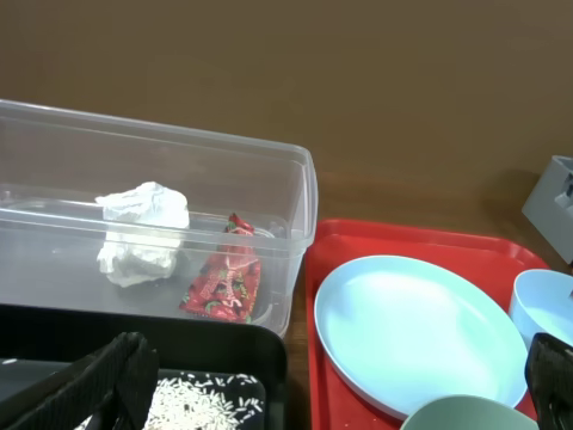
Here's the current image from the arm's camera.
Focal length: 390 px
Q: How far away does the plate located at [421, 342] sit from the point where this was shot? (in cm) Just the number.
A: 33.9
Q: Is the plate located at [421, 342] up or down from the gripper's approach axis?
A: down
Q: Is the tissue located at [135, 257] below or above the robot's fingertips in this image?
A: above
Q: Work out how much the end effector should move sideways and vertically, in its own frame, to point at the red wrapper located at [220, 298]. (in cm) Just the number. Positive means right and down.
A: (-10.1, 12.9)
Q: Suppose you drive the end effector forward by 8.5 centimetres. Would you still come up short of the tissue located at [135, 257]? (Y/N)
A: Y
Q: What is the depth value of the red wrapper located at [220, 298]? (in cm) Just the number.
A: 31.9
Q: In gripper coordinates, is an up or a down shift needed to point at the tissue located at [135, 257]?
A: down
